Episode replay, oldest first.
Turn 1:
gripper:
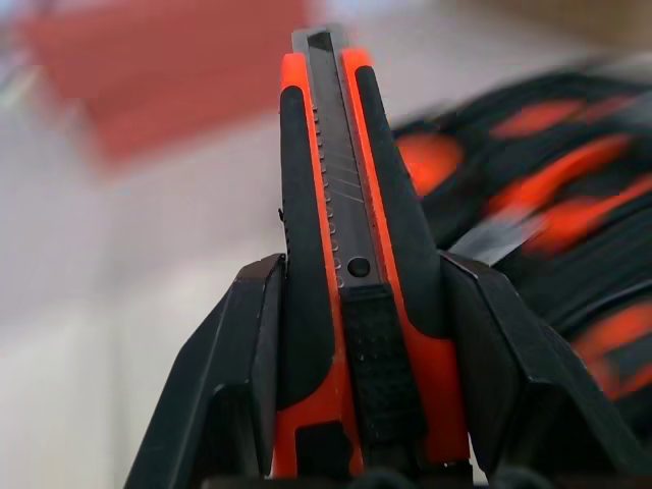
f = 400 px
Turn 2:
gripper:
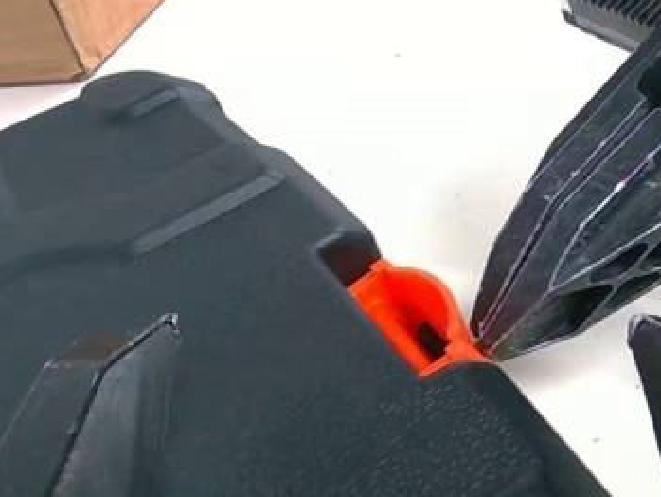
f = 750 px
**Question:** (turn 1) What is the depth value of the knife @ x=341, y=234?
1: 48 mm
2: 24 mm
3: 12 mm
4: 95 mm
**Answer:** 4

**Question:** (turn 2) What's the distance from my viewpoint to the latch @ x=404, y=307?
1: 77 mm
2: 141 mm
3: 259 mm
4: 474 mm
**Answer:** 2

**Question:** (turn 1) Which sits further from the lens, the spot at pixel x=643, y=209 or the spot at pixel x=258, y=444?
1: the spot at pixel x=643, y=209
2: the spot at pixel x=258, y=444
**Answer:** 1

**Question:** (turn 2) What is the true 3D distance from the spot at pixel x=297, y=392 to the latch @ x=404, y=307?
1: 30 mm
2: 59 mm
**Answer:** 1

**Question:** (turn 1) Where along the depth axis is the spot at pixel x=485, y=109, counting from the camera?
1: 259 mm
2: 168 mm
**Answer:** 1

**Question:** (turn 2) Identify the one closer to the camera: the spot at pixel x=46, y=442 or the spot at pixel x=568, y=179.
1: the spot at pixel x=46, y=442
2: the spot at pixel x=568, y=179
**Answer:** 1

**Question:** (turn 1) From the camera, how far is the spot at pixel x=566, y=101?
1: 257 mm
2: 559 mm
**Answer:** 1

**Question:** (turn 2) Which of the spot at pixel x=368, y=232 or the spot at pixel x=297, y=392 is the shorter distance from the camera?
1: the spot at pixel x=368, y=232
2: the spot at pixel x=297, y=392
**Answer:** 2

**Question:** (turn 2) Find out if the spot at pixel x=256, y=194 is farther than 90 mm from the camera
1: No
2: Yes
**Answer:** 2

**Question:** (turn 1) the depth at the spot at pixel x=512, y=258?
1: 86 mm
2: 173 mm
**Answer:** 2

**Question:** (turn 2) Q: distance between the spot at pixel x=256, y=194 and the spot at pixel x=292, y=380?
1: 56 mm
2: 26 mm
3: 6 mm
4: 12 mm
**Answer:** 1

